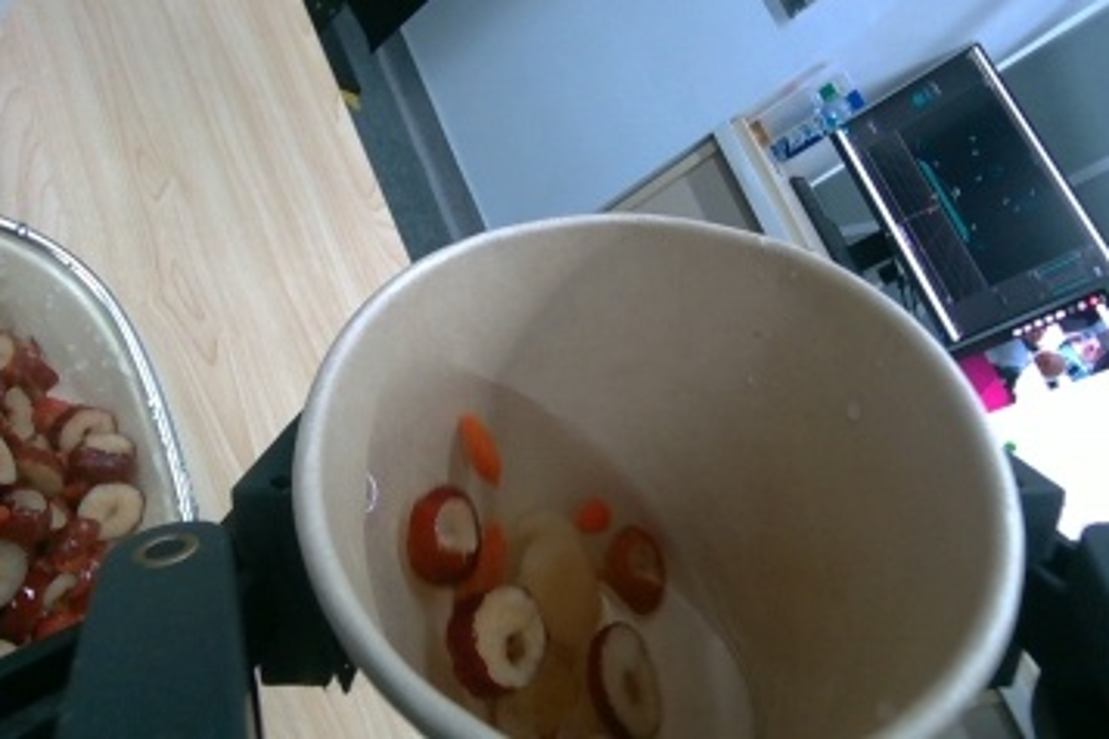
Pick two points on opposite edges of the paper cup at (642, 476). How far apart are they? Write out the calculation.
True span ~ 7.3 cm
Endpoints: (296, 476), (1011, 476)
Apparent span = 1011 - 296 = 715 px
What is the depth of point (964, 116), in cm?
155.9
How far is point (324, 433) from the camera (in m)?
0.071
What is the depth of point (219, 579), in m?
0.061
